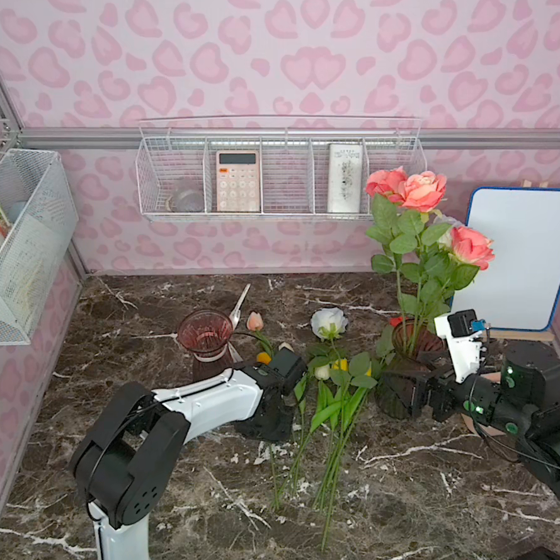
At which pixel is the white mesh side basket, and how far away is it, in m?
(4, 305), 0.735 m
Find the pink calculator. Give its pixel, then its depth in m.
(237, 172), 0.954 m
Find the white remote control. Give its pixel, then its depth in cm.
(345, 169), 93.8 cm
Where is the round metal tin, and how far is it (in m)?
(186, 201), 0.950 m
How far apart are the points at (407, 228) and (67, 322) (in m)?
0.877
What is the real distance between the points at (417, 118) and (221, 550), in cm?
90.3
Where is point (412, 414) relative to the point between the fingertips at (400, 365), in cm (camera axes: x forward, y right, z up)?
-8.6, -0.5, -5.5
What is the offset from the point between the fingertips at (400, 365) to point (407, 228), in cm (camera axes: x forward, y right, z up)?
2.1, 1.6, 21.4
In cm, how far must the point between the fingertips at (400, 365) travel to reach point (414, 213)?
23.3
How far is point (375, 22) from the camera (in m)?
0.837
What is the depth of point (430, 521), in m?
0.837
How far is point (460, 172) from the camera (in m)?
1.060
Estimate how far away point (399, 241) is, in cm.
75.5
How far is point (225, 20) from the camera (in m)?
0.828
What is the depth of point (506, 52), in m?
0.874
